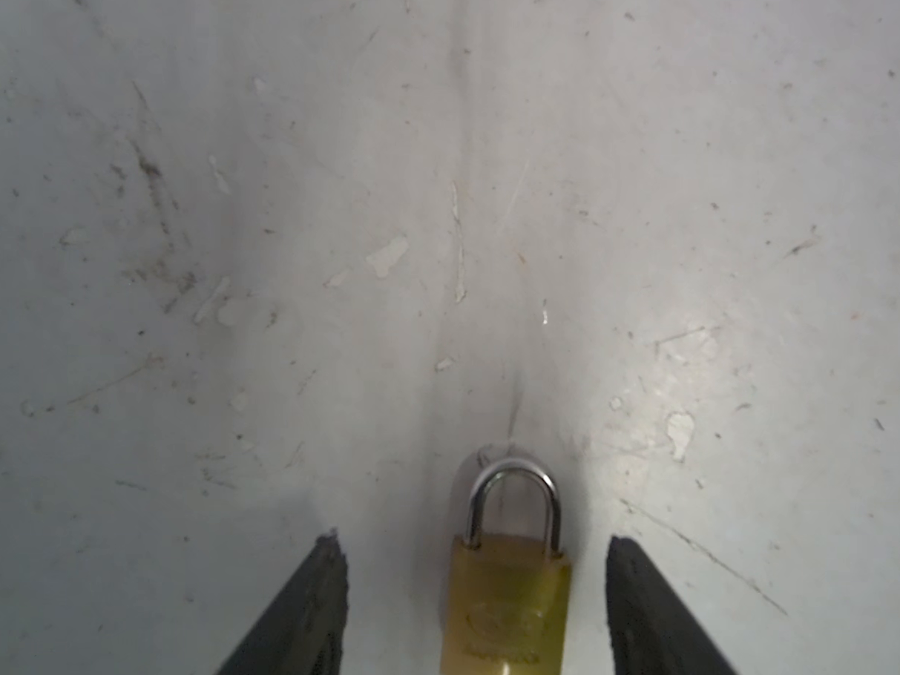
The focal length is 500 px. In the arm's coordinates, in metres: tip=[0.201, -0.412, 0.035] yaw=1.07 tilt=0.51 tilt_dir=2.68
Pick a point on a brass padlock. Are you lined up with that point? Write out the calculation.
Brass padlock: pixel (506, 616)
Where the gripper would land: (478, 559)
Gap right in the picture ~ 0.006 m
Gap up in the picture ~ -0.011 m
Picture right, in the arm's axes = (cos(yaw), sin(yaw)) = (cos(1.07), sin(1.07)) = (0.480, 0.877)
Picture up, in the arm's axes = (-sin(yaw), cos(yaw)) = (-0.877, 0.480)
Move = gap right * picture right + gap up * picture up = 0.006 * (0.480, 0.877) + (-0.011) * (-0.877, 0.480) = (0.013, 0.000) m
New position = tip + move = (0.201, -0.412) + (0.013, 0.000) = (0.214, -0.412) m
Distance to move = sqrt(0.013**2 + 0.000**2) = 0.013 m
Lined up (within 0.02 m)? 0.013 < 0.02, so yes
